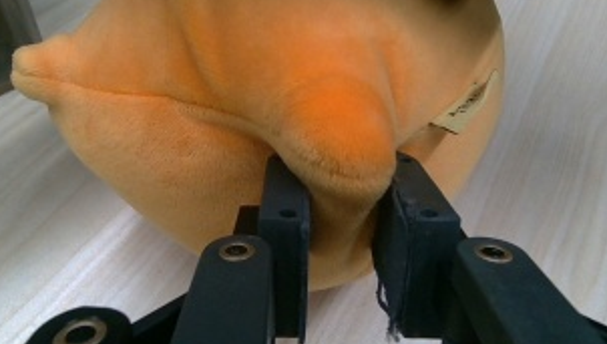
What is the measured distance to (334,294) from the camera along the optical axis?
162 millimetres

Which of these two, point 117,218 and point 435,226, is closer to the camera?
point 435,226

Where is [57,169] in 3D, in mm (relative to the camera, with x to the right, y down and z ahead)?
(-103, -1, 181)

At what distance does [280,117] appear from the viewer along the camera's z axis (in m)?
0.084

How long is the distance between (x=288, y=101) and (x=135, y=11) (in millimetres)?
53

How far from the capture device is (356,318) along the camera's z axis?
6.20 inches

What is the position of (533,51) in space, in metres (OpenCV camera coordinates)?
(0.137, -0.072, 0.258)

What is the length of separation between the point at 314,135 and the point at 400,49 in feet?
0.146

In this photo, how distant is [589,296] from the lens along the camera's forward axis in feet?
0.559

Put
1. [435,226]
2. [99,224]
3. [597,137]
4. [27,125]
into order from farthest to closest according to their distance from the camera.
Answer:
1. [597,137]
2. [27,125]
3. [99,224]
4. [435,226]

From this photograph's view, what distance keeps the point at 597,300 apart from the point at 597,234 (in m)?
0.032

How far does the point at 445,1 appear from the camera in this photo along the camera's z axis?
98mm

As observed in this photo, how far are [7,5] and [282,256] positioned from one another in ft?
0.585

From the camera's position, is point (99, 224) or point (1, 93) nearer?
point (99, 224)

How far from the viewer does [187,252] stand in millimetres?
166

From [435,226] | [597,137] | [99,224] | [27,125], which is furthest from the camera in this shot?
[597,137]

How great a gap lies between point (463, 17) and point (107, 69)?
9.3 centimetres

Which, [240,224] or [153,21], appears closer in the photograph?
[240,224]

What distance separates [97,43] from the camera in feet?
0.354

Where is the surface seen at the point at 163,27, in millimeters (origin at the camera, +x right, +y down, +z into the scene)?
(-37, -39, 115)

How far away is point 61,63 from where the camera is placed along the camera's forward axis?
0.371 feet

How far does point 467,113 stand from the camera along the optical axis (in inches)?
4.48

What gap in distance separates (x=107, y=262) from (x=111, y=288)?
10mm
